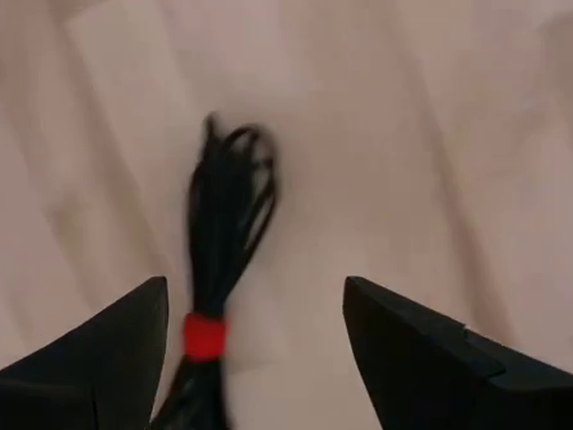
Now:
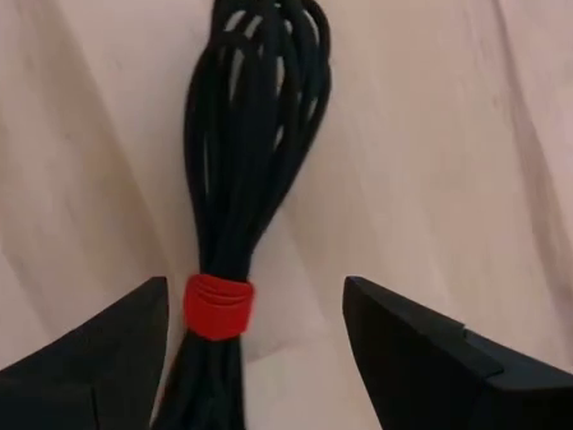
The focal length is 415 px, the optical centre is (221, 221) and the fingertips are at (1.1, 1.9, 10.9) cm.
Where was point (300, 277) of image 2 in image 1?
[267, 317]
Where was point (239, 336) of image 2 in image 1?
[218, 357]
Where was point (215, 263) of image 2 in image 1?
[201, 305]
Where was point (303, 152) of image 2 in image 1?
[262, 231]
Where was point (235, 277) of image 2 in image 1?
[215, 316]
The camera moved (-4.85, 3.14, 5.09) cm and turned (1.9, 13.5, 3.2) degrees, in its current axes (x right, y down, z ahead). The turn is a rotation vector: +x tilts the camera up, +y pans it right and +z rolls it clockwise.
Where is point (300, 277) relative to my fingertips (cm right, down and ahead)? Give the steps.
In image 1: (267, 317)
Lens distortion: small
Without the rotation = (267, 317) rotated by (-1.9, -13.5, -3.2) degrees = (175, 332)
Disparity in x = 175 − 300 = -125 px
Pixels from centre = 175 − 221 = -46 px
Depth = (focal length × move right − pixels from centre × move ahead) ÷ disparity = (415 × (-4.85) − (-46) × 5.09) ÷ (-125) = (-2012.75 − (-234.14)) ÷ (-125) = -1778.61 ÷ (-125) = 14.2 cm
Right of the camera = (x − centre x) × depth ÷ focal length = (300 − 221) × 14.2 ÷ 415 = 2.7 cm
Down from the camera = (y − centre y) × depth ÷ focal length = (277 − 221) × 14.2 ÷ 415 = 1.9 cm
Offset = (right, down, depth) − fingertips = (2.7, 1.9, 14.2) − (1.1, 1.9, 10.9) = (1.6, 0.0, 3.3) cm
Would the fingertips close on that exact spot? no
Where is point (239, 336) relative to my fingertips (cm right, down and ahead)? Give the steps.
In image 1: (218, 357)
Lens distortion: small
Without the rotation = (218, 357) rotated by (-1.9, -13.5, -3.2) degrees = (126, 379)
Disparity in x = 126 − 239 = -113 px
Pixels from centre = 126 − 221 = -95 px
Depth = (focal length × move right − pixels from centre × move ahead) ÷ disparity = (415 × (-4.85) − (-95) × 5.09) ÷ (-113) = (-2012.75 − (-483.55)) ÷ (-113) = -1529.2 ÷ (-113) = 13.5 cm
Right of the camera = (x − centre x) × depth ÷ focal length = (239 − 221) × 13.5 ÷ 415 = 0.6 cm
Down from the camera = (y − centre y) × depth ÷ focal length = (336 − 221) × 13.5 ÷ 415 = 3.7 cm
Offset = (right, down, depth) − fingertips = (0.6, 3.7, 13.5) − (1.1, 1.9, 10.9) = (-0.5, 1.8, 2.6) cm
Would the fingertips close on that exact spot? no
